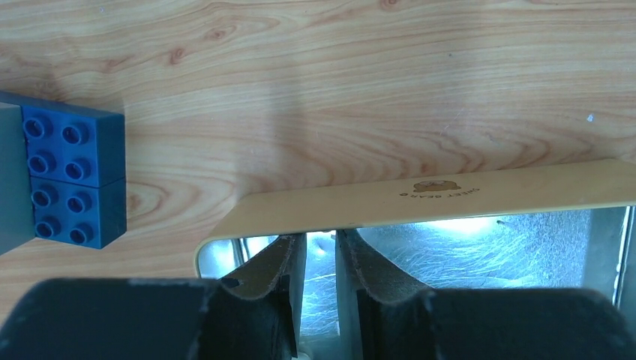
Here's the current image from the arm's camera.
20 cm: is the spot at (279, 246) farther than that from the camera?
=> nope
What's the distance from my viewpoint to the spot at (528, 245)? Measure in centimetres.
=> I'd say 16.0 cm.
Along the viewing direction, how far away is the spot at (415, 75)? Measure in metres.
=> Roughly 0.142 m from the viewpoint.
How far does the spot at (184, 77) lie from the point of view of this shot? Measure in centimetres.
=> The camera is 14.8 cm from the spot at (184, 77).
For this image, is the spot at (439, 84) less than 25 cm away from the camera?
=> yep
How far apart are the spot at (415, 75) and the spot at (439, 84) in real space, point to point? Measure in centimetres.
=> My estimate is 1.1 cm.
